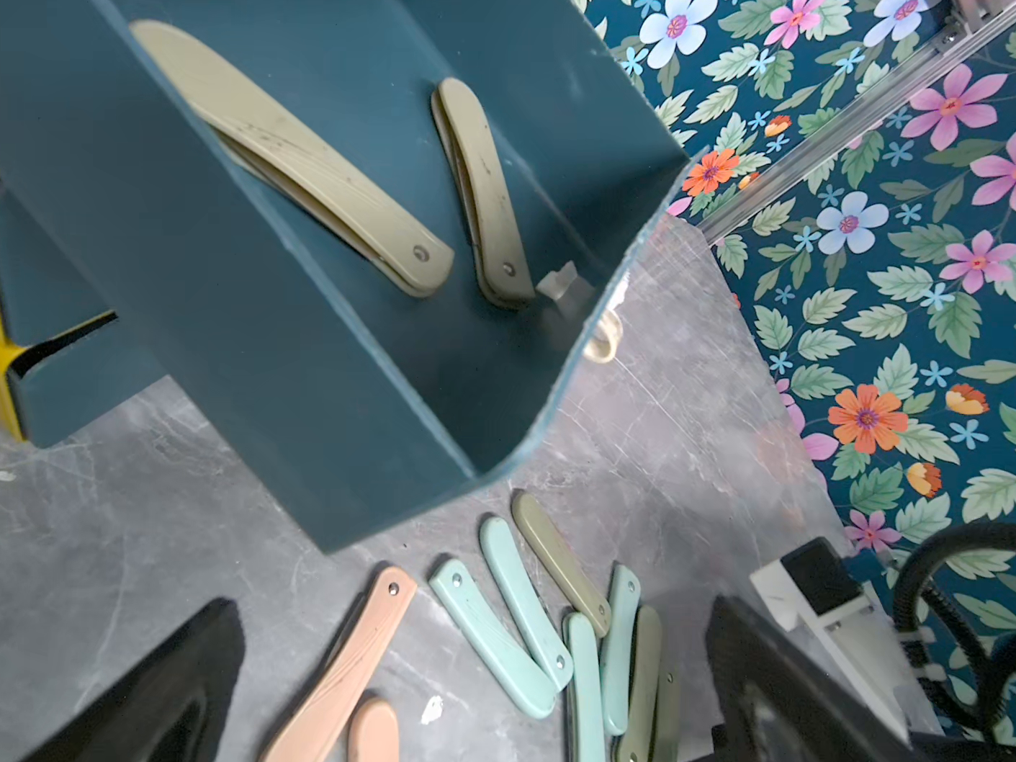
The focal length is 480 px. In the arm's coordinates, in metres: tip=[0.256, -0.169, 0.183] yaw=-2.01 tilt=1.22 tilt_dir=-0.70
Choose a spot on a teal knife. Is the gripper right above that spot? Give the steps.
Teal knife: pixel (495, 535)
Going straight down, the gripper lands at: (256, 695)
Error right in the image ≈ 0.120 m
Error up in the image ≈ 0.083 m
Image right, in the arm's axes = (cos(yaw), sin(yaw)) = (cos(-2.01), sin(-2.01)) = (-0.425, -0.905)
Image up, in the arm's axes = (-sin(yaw), cos(yaw)) = (0.905, -0.425)
Move = error right × image right + error up × image up = 0.120 × (-0.425, -0.905) + 0.083 × (0.905, -0.425) = (0.024, -0.144) m
Goal = tip + move = (0.256, -0.169) + (0.024, -0.144) = (0.280, -0.313) m
Distance to move = √(0.024² + (-0.144)²) = 0.146 m
Lined up (within 0.02 m)? 0.146 ≥ 0.02, so no
